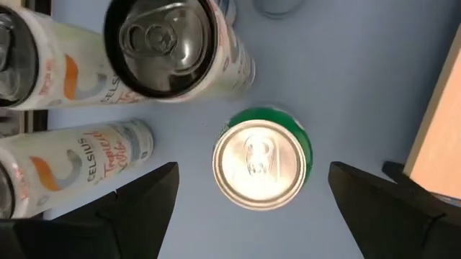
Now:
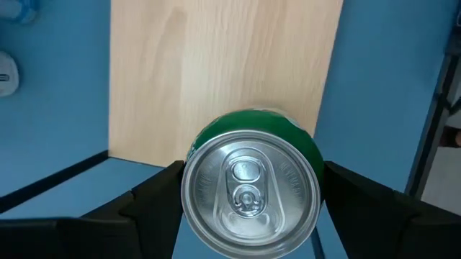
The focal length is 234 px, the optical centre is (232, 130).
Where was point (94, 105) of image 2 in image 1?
[351, 132]
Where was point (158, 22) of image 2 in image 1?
out of view
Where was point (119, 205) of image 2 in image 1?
on the gripper
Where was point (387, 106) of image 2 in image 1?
out of view
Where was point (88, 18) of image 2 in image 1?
[374, 33]
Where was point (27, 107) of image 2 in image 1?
hidden
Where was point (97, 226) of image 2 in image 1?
on the gripper
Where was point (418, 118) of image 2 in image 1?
out of view
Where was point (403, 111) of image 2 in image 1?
out of view
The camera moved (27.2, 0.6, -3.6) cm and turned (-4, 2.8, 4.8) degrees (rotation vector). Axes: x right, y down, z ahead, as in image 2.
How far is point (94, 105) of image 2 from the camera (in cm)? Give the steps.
Same point in image 1: (351, 132)
Lens distortion: small
Without the rotation = (351, 132) rotated by (4, -2.8, -4.8) degrees = (336, 106)
Disparity in x = 336 - 94 = 242 px
Pixels from centre = 336 - 232 = 104 px
Depth = (focal length * move right - pixels from centre * move ahead) / disparity = (234 * 27.2 - 104 * (-3.6)) / 242 = (6364.8 - (-374.4)) / 242 = 6739.2 / 242 = 27.8 cm
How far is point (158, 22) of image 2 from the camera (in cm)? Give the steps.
Same point in image 1: out of view, so can't triangulate
Depth ≈ 19.9 cm
